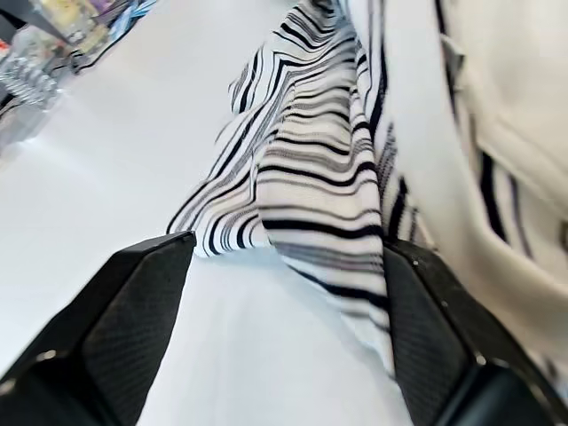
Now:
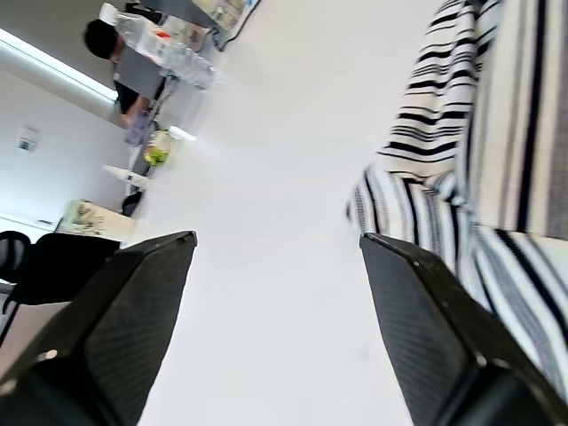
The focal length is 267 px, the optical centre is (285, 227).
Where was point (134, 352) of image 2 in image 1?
on the gripper
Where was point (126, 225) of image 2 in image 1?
out of view
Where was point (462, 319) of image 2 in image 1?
on the gripper
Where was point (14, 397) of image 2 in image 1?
on the gripper
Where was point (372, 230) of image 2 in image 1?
hidden
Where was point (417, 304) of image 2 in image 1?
on the gripper
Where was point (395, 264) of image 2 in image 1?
on the gripper
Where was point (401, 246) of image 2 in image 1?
on the gripper
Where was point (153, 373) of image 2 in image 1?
on the gripper
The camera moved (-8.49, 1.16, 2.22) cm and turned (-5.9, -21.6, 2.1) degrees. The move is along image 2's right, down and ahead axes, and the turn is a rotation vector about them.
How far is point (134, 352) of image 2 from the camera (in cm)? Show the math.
In image 1: it moves with the camera, so can't triangulate
Depth ≈ 6.3 cm
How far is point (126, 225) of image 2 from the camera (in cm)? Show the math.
In image 1: out of view, so can't triangulate
Depth ≈ 75.5 cm
